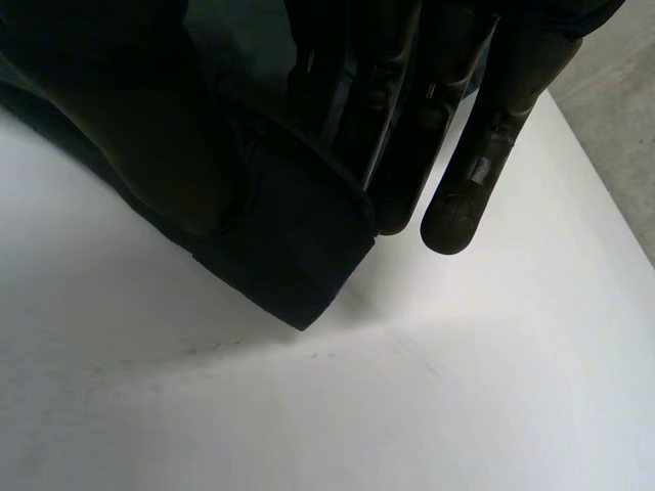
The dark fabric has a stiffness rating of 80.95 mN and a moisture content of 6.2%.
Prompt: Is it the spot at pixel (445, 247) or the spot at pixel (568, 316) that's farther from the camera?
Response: The spot at pixel (568, 316).

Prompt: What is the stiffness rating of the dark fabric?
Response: The dark fabric's stiffness rating is 80.95 mN.

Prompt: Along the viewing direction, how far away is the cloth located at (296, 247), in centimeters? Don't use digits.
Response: Eleven centimetres.

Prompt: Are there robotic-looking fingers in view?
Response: Yes, there are.

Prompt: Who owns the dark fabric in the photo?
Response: The photo doesn't show who owns the fabric.

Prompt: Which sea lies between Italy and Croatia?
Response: The Adriatic Sea lies between Italy and Croatia.

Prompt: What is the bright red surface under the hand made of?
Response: The surface is white, not red; its material isn't clear.

